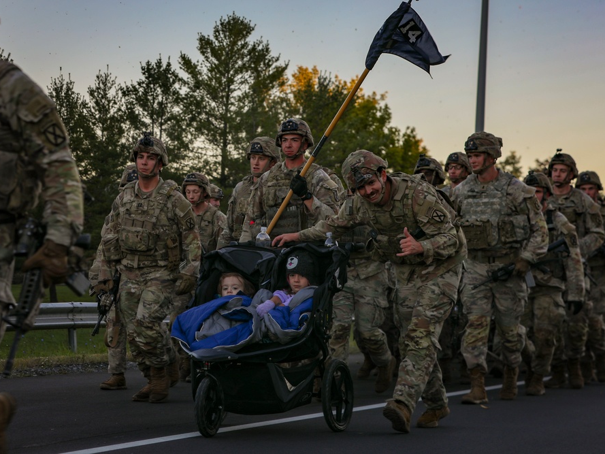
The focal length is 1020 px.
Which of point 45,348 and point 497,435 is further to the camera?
point 45,348

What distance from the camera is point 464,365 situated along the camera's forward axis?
42.8ft

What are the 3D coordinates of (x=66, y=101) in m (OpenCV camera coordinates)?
(-7.62, -4.04, 32.72)

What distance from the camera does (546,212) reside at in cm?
1336

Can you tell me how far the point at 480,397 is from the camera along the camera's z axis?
10704 mm

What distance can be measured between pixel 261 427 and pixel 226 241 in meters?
3.56

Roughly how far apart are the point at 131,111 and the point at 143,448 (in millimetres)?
29833

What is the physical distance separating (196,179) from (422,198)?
5.60 metres

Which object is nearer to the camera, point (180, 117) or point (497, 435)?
point (497, 435)

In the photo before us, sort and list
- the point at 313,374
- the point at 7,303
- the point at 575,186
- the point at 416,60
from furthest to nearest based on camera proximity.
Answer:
the point at 575,186, the point at 416,60, the point at 313,374, the point at 7,303

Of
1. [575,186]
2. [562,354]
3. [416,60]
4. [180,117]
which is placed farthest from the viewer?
[180,117]

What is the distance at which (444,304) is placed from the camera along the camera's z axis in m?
8.57

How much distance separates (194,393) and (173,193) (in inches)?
126

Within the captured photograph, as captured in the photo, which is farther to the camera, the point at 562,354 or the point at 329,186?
the point at 562,354

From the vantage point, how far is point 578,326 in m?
13.9

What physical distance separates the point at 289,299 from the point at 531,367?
5374 mm

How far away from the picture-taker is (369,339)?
10824mm

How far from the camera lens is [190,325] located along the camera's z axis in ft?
24.8

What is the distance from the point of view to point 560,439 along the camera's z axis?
8.43 meters

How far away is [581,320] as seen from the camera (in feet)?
45.8

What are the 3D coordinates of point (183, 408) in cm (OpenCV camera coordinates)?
(-111, 169, 946)

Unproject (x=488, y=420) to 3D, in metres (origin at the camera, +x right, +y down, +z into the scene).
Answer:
(1.72, 1.79, 9.43)

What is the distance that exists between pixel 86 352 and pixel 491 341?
6.21 m
